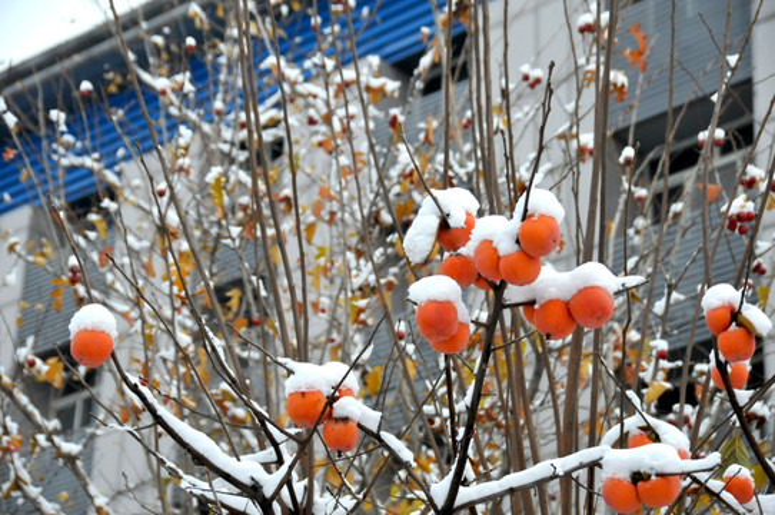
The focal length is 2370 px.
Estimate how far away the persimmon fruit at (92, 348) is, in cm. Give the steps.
Edge pixels: (70, 348), (113, 348)
Physical size ≈ 6.7 cm
Apparent size = 113 − 70 = 43 px
Depth = focal length × physical size ÷ apparent size = 2370 × 6.7 ÷ 43 = 369.3 cm
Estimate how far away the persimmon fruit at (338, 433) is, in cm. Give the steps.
Edge pixels: (322, 435), (359, 435)
Physical size ≈ 5.7 cm
Apparent size = 359 − 322 = 37 px
Depth = focal length × physical size ÷ apparent size = 2370 × 5.7 ÷ 37 = 365.1 cm
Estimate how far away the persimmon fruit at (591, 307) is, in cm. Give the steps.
Edge pixels: (568, 307), (615, 307)
Physical size ≈ 6.8 cm
Apparent size = 615 − 568 = 47 px
Depth = focal length × physical size ÷ apparent size = 2370 × 6.8 ÷ 47 = 342.9 cm
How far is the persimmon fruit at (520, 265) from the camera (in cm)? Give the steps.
Edge pixels: (498, 267), (541, 267)
Physical size ≈ 6.2 cm
Apparent size = 541 − 498 = 43 px
Depth = focal length × physical size ÷ apparent size = 2370 × 6.2 ÷ 43 = 341.7 cm
